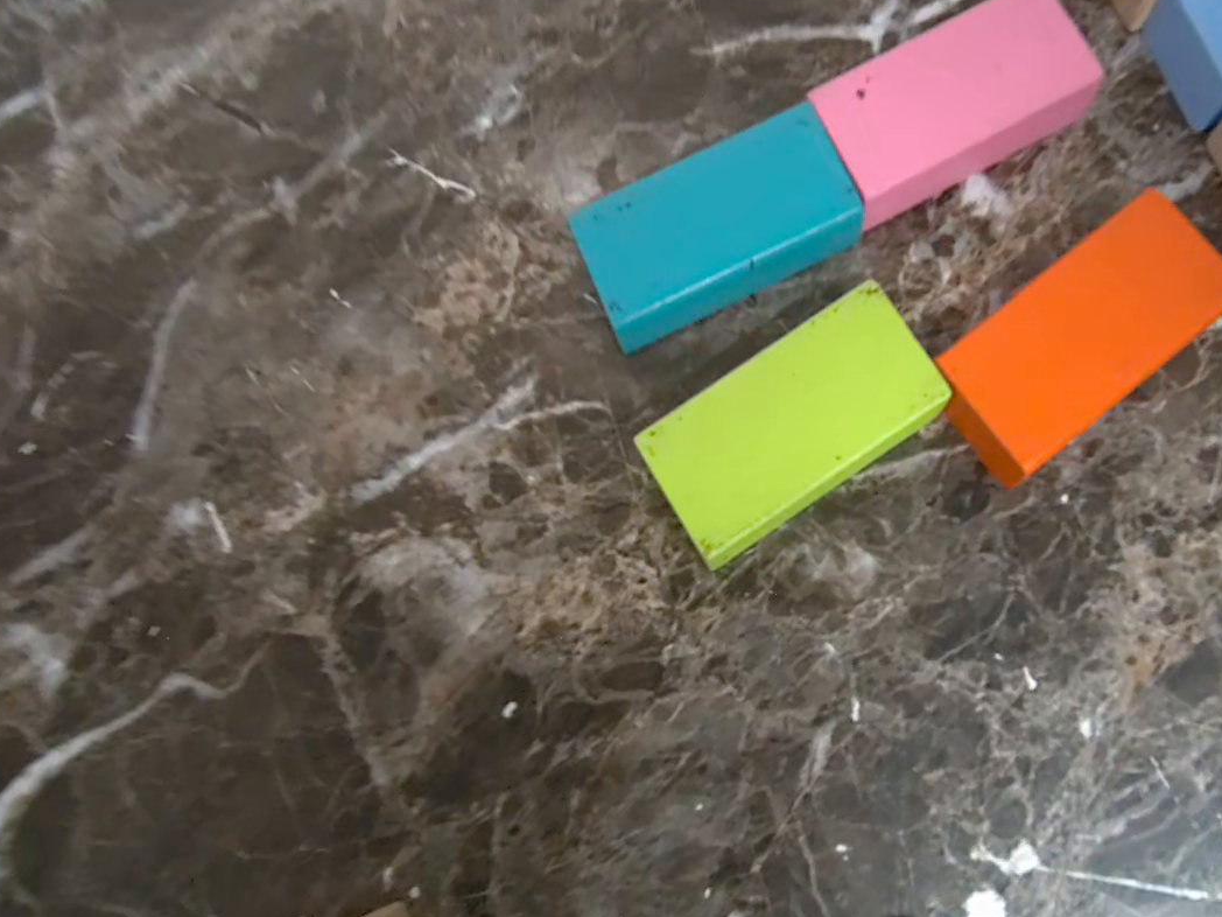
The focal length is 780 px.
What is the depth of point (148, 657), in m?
0.174
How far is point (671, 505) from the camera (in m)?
0.176
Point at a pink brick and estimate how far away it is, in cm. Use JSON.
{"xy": [998, 78], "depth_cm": 17.5}
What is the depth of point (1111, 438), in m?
0.173
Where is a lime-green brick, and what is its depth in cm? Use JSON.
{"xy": [835, 394], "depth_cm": 16.3}
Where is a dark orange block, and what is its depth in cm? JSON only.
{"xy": [1138, 288], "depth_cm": 16.3}
